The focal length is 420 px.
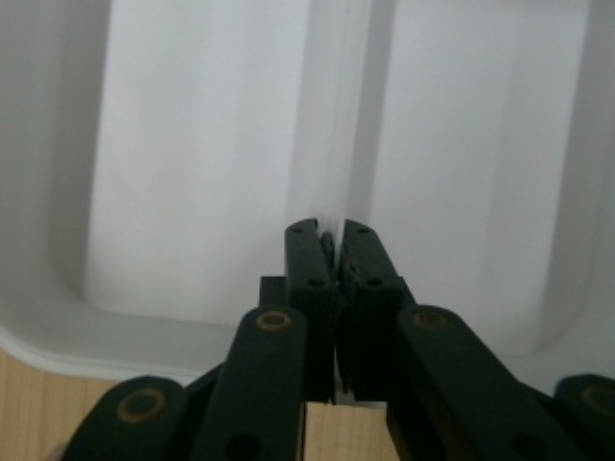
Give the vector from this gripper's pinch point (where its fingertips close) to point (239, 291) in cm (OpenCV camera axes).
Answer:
(-3.4, 2.0, 7.1)

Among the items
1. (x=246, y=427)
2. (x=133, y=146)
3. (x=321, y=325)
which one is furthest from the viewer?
(x=133, y=146)

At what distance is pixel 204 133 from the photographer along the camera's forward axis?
18.0 cm

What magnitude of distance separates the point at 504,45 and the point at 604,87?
0.048 metres

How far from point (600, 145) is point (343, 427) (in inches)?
8.79

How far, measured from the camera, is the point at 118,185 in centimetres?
17.9

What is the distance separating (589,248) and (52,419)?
0.369 meters

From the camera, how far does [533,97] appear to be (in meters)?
0.188

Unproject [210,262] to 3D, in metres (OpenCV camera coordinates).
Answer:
(-0.043, 0.014, 0.183)

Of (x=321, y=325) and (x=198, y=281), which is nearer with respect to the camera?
(x=321, y=325)

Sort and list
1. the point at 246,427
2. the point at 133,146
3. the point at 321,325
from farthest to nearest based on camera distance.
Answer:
the point at 133,146 > the point at 321,325 > the point at 246,427

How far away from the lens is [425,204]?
18.8 centimetres

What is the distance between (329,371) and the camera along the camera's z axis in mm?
82

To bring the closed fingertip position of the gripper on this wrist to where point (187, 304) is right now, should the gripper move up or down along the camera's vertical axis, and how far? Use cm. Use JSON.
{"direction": "down", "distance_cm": 2.7}

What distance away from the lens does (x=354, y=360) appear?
0.082 metres

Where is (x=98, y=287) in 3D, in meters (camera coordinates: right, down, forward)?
(-0.093, 0.025, 0.179)

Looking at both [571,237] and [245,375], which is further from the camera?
[571,237]

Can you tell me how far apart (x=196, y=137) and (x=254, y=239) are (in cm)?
5.1

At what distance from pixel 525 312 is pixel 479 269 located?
29mm

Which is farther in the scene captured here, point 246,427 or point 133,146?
point 133,146

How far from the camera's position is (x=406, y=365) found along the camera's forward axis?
0.229 feet

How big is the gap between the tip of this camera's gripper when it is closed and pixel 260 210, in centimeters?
7.5

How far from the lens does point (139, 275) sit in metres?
0.181

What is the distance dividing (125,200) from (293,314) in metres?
0.133

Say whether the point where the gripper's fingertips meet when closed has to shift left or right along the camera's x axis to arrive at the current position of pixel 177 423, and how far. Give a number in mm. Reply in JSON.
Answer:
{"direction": "left", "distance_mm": 20}

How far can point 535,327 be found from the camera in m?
0.196

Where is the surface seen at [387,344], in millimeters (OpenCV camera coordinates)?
(15, 22, 82)
